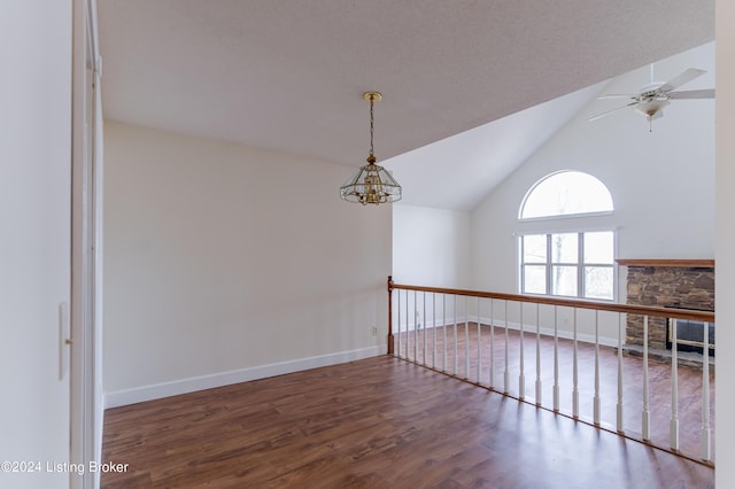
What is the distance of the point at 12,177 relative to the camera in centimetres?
43

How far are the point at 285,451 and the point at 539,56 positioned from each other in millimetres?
2884

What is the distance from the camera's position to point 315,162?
13.4 ft

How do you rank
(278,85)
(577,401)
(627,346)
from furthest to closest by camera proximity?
(627,346), (577,401), (278,85)

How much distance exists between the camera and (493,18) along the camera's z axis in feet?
5.65

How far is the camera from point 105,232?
9.51 feet

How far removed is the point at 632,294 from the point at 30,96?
6.65 meters

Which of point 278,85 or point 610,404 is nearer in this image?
point 278,85

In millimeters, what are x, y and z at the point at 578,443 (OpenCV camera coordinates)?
(1430, 1352, 2414)

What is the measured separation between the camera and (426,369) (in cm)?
398

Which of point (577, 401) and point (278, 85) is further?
point (577, 401)

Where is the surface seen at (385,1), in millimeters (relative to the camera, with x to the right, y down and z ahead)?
(81, -1101, 1613)

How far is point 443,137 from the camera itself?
347 centimetres

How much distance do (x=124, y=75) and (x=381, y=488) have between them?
2905 millimetres

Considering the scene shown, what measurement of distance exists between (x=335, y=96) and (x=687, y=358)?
540 centimetres

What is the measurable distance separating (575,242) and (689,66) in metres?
2.88

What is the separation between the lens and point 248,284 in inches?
142

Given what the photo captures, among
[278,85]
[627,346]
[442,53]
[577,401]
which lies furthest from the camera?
[627,346]

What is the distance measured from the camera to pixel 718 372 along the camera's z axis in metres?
0.99

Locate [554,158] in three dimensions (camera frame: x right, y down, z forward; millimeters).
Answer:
(3342, -1532, 6371)

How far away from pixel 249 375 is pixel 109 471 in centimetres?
150

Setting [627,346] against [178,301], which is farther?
[627,346]

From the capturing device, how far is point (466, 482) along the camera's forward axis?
201cm
